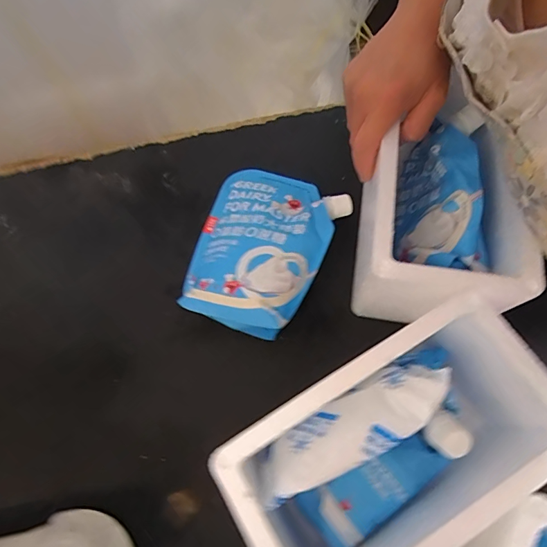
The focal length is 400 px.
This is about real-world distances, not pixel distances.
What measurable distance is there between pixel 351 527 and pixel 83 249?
401 millimetres

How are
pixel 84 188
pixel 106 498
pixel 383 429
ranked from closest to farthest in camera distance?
pixel 383 429 → pixel 106 498 → pixel 84 188

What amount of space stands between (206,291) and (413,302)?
0.193 metres

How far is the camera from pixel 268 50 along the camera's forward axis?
0.612 meters

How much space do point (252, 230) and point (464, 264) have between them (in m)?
0.206

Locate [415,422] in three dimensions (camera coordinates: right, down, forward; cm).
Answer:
(9.7, 10.2, 27.3)

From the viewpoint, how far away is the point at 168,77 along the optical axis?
2.079 feet

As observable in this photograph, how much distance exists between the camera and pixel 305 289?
0.400 metres

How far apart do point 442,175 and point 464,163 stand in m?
0.023

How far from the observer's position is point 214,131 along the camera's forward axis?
0.512 meters

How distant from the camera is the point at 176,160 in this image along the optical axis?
1.663 ft

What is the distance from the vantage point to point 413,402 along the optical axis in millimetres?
280

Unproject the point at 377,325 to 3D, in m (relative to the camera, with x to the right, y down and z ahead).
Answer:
(0.109, 0.055, 0.419)

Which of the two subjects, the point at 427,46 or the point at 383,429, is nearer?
the point at 383,429

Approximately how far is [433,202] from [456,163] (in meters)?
0.040

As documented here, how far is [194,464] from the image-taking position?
0.390 m

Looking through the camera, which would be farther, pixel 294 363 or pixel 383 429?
pixel 294 363

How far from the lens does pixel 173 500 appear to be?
1.249ft

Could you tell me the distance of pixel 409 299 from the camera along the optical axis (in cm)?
33.1

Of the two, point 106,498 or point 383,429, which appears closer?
point 383,429

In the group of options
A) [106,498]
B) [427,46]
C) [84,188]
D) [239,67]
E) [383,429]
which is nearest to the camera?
[383,429]

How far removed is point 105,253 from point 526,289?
0.428 meters

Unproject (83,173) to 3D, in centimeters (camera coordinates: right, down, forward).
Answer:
(-23.8, -12.5, 50.1)
